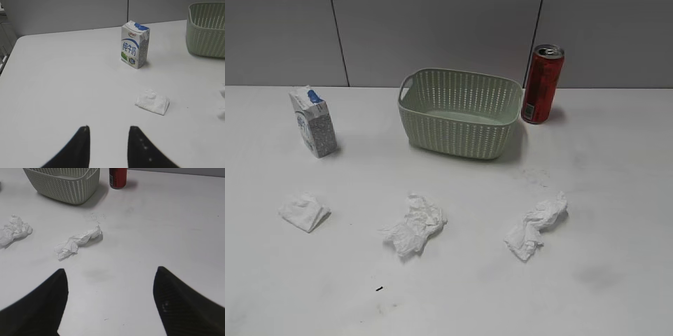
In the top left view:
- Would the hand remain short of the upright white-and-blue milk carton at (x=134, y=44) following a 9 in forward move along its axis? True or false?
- True
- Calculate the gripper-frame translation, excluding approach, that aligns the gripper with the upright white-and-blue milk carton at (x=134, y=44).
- Just 2.7 in right and 0.2 in up.
